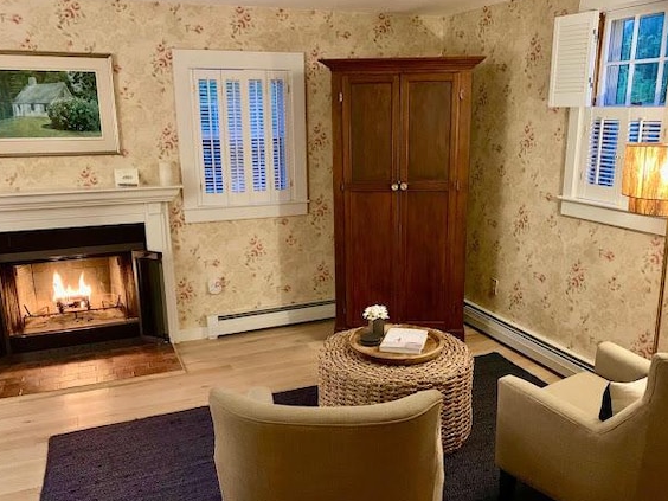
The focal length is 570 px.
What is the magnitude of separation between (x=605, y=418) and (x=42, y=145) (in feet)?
11.3

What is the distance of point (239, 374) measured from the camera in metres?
3.62

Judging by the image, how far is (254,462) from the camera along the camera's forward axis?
1.53 m

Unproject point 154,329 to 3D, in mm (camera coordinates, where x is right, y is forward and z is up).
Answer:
(-1263, 3996, -559)

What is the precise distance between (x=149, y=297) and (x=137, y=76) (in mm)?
1484

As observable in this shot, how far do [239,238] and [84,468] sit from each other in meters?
1.97

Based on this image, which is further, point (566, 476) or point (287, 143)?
point (287, 143)

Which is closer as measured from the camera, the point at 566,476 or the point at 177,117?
the point at 566,476

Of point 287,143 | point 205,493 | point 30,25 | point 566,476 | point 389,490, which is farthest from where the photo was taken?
point 287,143

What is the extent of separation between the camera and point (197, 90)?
12.7 ft

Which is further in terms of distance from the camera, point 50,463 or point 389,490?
point 50,463

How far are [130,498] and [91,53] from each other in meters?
2.66

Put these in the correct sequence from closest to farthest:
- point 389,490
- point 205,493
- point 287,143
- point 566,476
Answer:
point 389,490 → point 566,476 → point 205,493 → point 287,143

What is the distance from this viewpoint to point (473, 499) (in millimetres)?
2371

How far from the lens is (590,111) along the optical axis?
3230mm

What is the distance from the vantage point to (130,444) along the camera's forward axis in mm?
2829

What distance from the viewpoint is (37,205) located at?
355cm

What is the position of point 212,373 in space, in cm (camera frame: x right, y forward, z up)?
(-78, 363, -79)

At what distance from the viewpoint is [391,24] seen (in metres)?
4.31

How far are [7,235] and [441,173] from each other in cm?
282

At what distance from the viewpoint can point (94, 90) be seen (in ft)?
11.9

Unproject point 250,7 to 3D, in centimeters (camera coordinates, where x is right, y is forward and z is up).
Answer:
(-57, 388, 166)

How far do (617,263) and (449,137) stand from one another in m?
1.28
